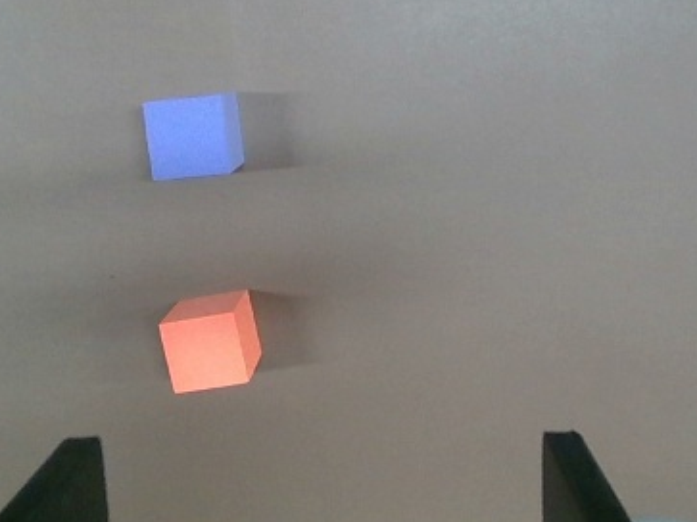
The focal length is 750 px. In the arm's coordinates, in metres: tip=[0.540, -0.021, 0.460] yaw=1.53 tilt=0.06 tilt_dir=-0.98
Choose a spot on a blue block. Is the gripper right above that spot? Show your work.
Blue block: pixel (191, 129)
Where the gripper would land: (383, 162)
Error right in the picture ≈ -0.143 m
Error up in the picture ≈ 0.034 m
Picture right, in the arm's axes = (cos(yaw), sin(yaw)) = (cos(1.53), sin(1.53)) = (0.041, 0.999)
Picture up, in the arm's axes = (-sin(yaw), cos(yaw)) = (-0.999, 0.041)
Move = error right × picture right + error up × picture up = -0.143 × (0.041, 0.999) + 0.034 × (-0.999, 0.041) = (-0.040, -0.141) m
Goal = tip + move = (0.540, -0.021) + (-0.040, -0.141) = (0.500, -0.162) m
Distance to move = √((-0.040)² + (-0.141)²) = 0.147 m
Lined up (within 0.02 m)? 0.147 ≥ 0.02, so no
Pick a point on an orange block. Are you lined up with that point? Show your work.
Orange block: pixel (208, 334)
Where the gripper would land: (383, 162)
Error right in the picture ≈ -0.139 m
Error up in the picture ≈ -0.131 m
Picture right, in the arm's axes = (cos(yaw), sin(yaw)) = (cos(1.53), sin(1.53)) = (0.041, 0.999)
Picture up, in the arm's axes = (-sin(yaw), cos(yaw)) = (-0.999, 0.041)
Move = error right × picture right + error up × picture up = -0.139 × (0.041, 0.999) + (-0.131) × (-0.999, 0.041) = (0.125, -0.144) m
Goal = tip + move = (0.540, -0.021) + (0.125, -0.144) = (0.665, -0.165) m
Distance to move = √(0.125² + (-0.144)²) = 0.191 m
Lined up (within 0.02 m)? 0.191 ≥ 0.02, so no
